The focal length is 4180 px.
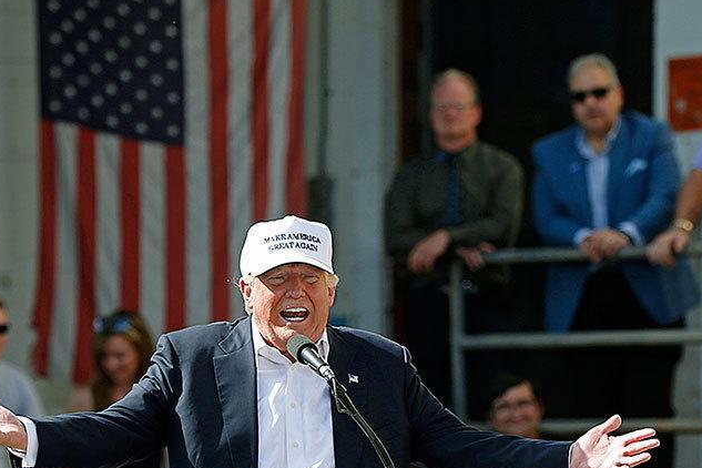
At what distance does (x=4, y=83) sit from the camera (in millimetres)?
20912

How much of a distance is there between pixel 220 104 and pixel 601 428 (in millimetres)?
11353

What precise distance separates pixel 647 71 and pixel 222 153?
84.6 inches

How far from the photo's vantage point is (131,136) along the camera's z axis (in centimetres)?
2053

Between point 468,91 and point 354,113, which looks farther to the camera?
point 354,113

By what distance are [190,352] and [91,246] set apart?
9.83 metres

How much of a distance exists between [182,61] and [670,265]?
4707 millimetres

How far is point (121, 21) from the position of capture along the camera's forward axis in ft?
67.3

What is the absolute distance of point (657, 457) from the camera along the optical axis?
708 inches

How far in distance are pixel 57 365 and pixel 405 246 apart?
116 inches

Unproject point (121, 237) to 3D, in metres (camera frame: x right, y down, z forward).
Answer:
(-1.12, 0.02, 20.39)

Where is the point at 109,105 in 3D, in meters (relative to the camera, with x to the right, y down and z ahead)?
(-1.18, -0.63, 20.45)

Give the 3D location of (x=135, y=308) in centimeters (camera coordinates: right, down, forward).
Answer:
(-104, 36, 2026)

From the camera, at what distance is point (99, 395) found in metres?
17.0

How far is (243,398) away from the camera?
1035 cm

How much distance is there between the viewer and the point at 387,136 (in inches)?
852

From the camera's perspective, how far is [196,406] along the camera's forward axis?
34.0ft

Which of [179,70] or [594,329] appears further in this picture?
[179,70]

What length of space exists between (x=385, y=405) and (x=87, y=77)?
33.1ft

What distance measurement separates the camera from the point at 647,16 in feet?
67.6

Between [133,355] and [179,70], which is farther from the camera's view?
[179,70]
